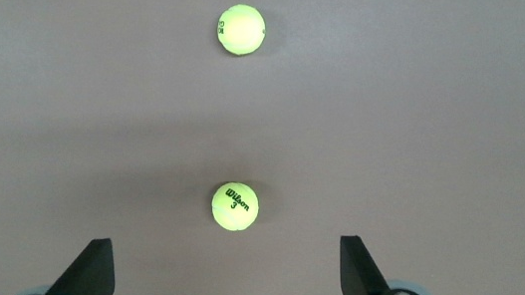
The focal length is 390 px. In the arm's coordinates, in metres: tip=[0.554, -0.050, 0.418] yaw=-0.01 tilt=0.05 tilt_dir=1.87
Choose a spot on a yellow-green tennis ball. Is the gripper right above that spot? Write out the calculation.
Yellow-green tennis ball: at (242, 26)
Spot straight below the gripper: (246, 123)
Error right in the picture ≈ -0.002 m
Error up in the picture ≈ 0.137 m
Picture right, in the arm's axes = (cos(yaw), sin(yaw)) = (cos(-0.01), sin(-0.01)) = (1.000, -0.010)
Picture up, in the arm's axes = (-sin(yaw), cos(yaw)) = (0.010, 1.000)
Move = error right × picture right + error up × picture up = -0.002 × (1.000, -0.010) + 0.137 × (0.010, 1.000) = (-0.001, 0.137) m
New position = tip + move = (0.554, -0.050) + (-0.001, 0.137) = (0.553, 0.087) m
Length of the move = √((-0.001)² + 0.137²) = 0.137 m
Lined up (within 0.02 m)? 0.137 ≥ 0.02, so no
